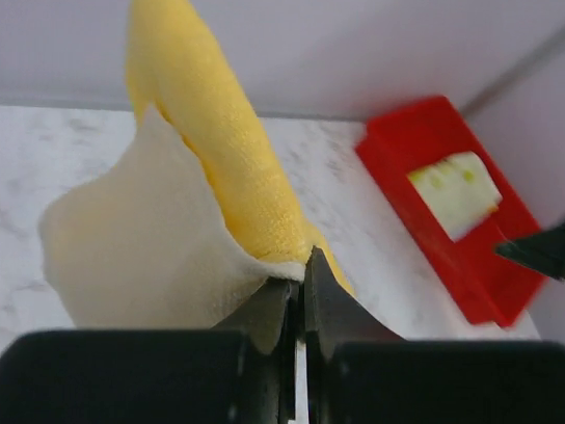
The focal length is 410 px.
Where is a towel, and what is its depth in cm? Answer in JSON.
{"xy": [162, 243], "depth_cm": 15.4}
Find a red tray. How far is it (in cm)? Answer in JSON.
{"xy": [402, 144], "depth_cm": 86.4}
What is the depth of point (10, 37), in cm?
45.4
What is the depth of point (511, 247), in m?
0.475
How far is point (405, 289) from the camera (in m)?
0.711
